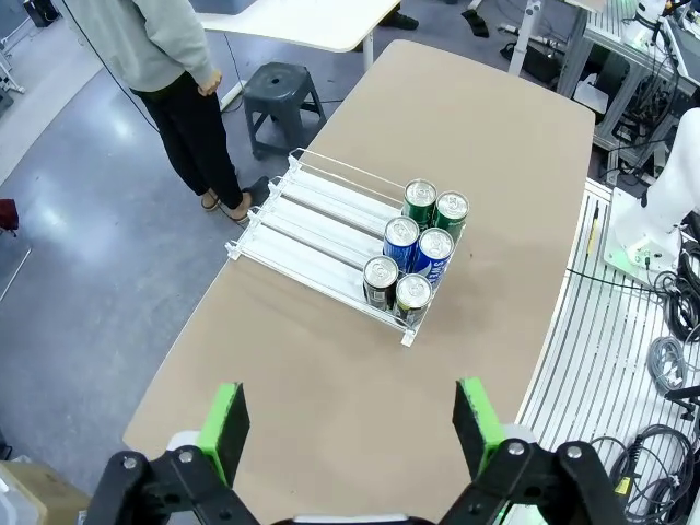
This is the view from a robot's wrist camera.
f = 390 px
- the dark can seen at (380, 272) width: 4.6 cm
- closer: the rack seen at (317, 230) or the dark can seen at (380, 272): the dark can
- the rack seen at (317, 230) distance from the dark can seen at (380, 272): 21.2 cm
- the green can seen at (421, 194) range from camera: 60.5 cm
